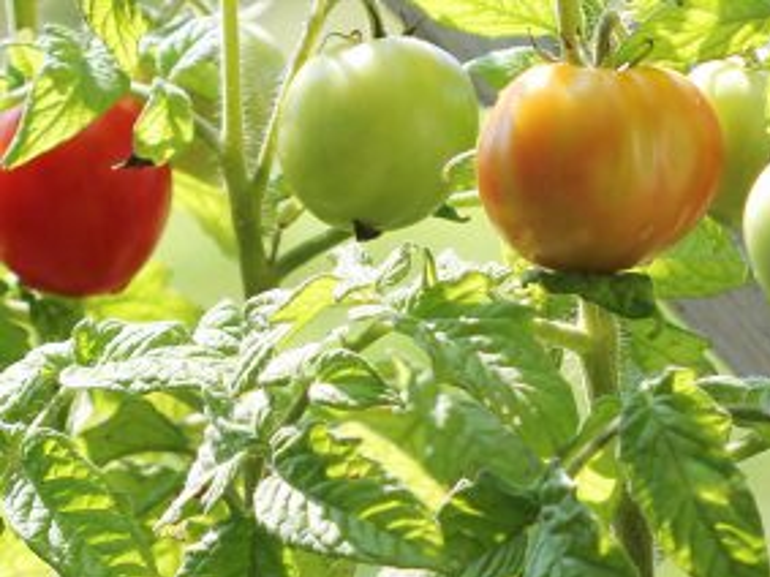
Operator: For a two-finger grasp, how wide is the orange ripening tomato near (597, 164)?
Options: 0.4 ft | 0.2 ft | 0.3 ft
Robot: 0.2 ft
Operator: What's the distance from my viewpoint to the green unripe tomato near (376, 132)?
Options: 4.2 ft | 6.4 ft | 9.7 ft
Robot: 4.2 ft
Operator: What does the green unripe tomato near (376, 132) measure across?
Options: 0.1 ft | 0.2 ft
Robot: 0.2 ft
